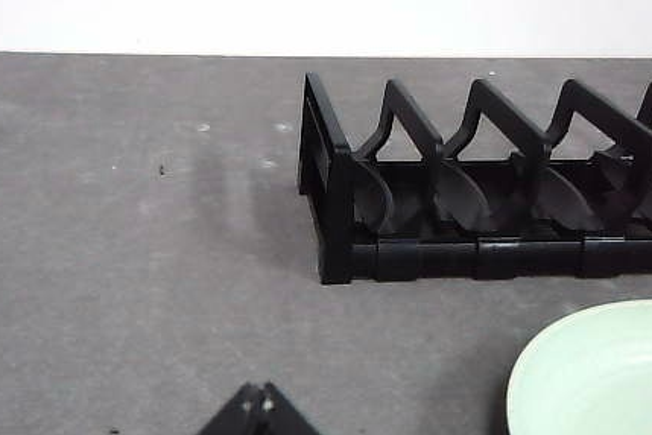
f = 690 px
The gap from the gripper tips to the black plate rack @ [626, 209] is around 12.3 inches.
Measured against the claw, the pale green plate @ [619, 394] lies right.
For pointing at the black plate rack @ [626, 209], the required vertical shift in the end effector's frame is down.
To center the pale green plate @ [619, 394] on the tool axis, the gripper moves 6.0 inches to the right and 3.2 inches down.
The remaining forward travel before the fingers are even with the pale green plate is 5.6 inches.
